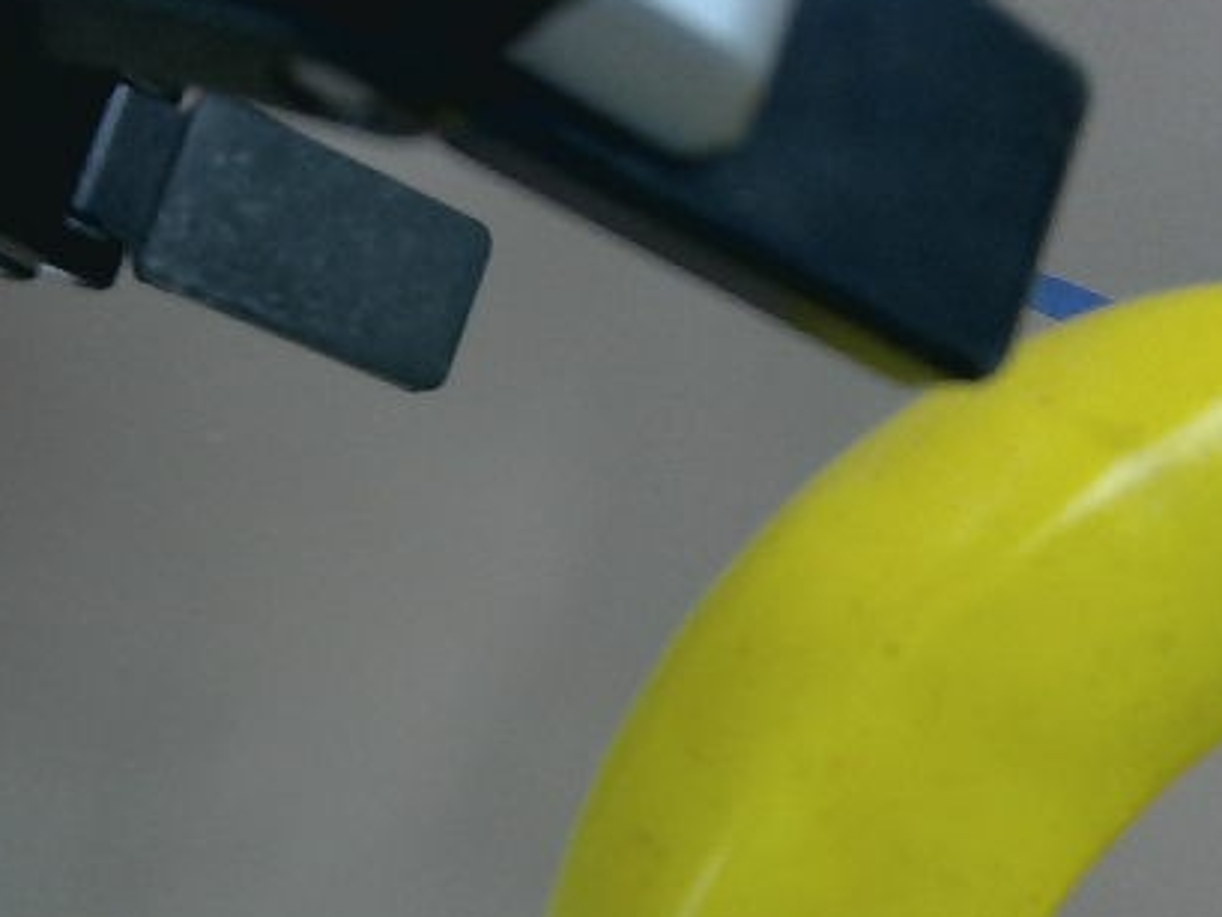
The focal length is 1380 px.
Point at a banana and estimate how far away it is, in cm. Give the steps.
Location: (1095, 554)
Edges: (724, 577), (1080, 877)
Size in the image = √((1080 − 724)² + (877 − 577)²) = 466 px
Physical size ≈ 3.7 cm
Distance from the camera = focal length × physical size ÷ size in the image = 1380 × 3.7 ÷ 466 = 11.0 cm
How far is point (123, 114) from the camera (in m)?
0.164
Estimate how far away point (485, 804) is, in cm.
38.8
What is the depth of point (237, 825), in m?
0.409
